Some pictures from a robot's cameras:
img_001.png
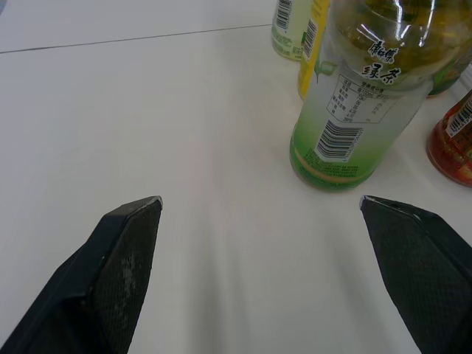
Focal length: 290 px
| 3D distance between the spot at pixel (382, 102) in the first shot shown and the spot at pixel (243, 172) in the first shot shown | 4.2 inches |
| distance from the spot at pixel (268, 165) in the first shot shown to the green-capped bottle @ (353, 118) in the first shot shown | 3.3 inches |
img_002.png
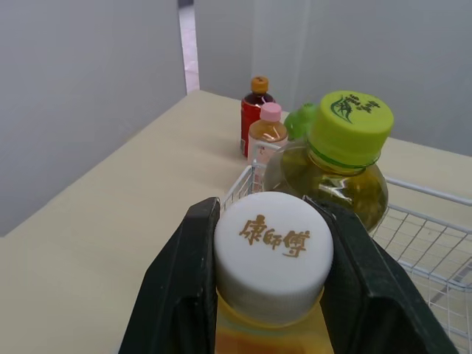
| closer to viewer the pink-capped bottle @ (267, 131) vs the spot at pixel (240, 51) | The pink-capped bottle @ (267, 131) |
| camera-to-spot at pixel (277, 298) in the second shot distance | 2.6 inches |
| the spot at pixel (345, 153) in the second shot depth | 3.6 inches |
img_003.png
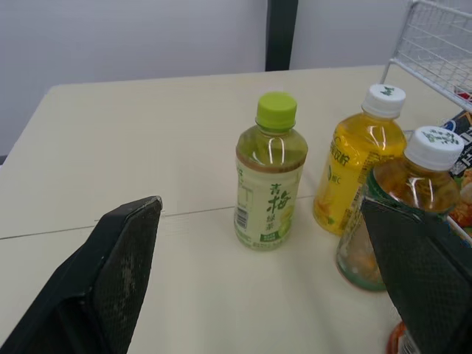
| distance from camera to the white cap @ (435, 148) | 7.1 inches |
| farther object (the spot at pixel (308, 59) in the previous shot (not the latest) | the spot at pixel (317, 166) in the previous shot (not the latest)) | The spot at pixel (308, 59) in the previous shot (not the latest) |
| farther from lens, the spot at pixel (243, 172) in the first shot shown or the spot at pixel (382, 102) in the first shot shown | The spot at pixel (243, 172) in the first shot shown |
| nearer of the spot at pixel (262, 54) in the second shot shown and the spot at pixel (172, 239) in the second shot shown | The spot at pixel (172, 239) in the second shot shown |
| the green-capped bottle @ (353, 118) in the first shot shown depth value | 5.8 inches |
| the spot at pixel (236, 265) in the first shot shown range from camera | 7.1 inches |
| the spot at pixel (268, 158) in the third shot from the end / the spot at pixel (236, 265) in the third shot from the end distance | 3.3 inches |
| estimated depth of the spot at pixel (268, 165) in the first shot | 8.6 inches |
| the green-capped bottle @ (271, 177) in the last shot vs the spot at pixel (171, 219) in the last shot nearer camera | The green-capped bottle @ (271, 177) in the last shot |
